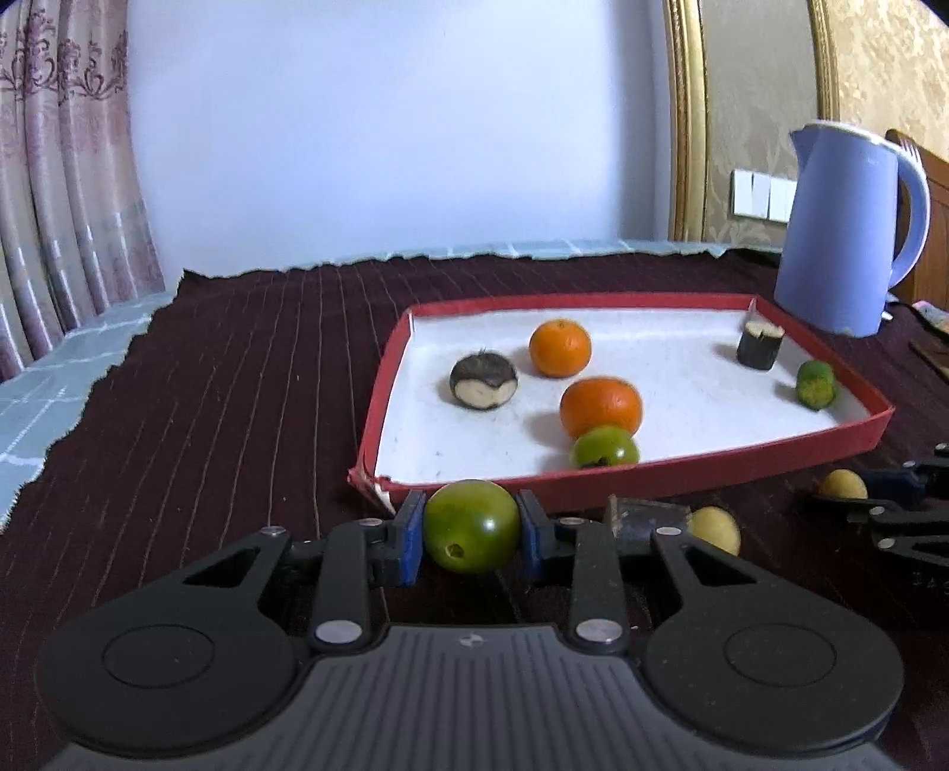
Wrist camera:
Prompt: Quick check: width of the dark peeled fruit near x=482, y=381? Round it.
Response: 0.04m.

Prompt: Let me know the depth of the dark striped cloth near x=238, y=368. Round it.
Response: 0.34m.

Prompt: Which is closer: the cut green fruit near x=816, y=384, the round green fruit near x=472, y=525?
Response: The round green fruit.

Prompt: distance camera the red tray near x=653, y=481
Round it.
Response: 0.18m.

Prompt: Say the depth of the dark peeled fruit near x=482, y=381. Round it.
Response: 0.26m.

